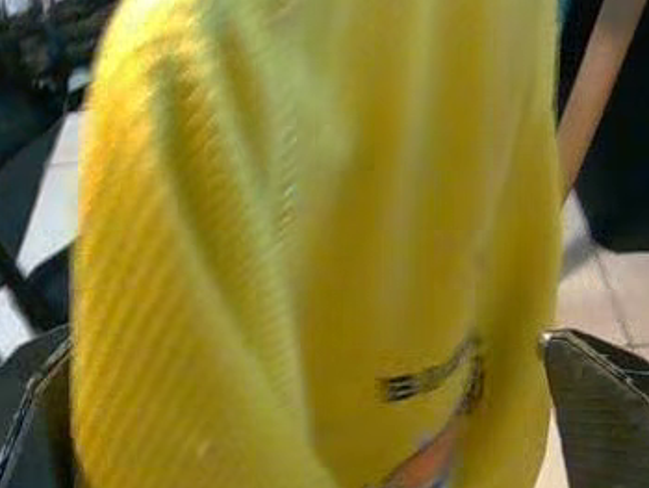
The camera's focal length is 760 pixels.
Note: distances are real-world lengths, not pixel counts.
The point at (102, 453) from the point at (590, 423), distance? 2.4 inches.
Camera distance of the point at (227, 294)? 3.0 inches.
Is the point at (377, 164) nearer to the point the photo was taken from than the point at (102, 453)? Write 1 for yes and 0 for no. 0
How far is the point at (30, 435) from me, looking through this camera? 2.9 inches.
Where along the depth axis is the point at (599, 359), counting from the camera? 4.0 inches.
